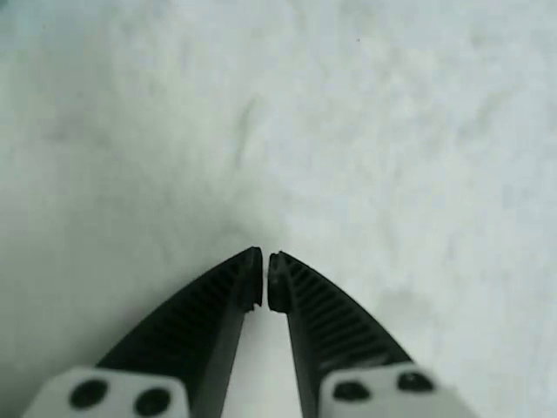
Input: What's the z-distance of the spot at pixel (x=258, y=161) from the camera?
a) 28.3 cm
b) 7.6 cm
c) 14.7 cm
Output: c
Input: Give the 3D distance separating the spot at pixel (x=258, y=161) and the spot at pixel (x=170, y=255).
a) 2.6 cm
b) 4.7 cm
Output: b
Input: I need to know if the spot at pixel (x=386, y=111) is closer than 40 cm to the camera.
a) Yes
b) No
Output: a
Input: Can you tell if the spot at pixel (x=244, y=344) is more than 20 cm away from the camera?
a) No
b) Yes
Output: a
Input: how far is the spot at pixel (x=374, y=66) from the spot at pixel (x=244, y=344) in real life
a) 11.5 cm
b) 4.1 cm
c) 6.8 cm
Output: a
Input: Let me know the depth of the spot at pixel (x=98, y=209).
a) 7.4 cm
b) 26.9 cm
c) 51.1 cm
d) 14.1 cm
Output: d
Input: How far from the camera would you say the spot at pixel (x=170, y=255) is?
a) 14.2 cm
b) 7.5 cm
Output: a
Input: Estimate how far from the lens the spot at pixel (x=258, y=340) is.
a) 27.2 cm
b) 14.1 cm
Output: b
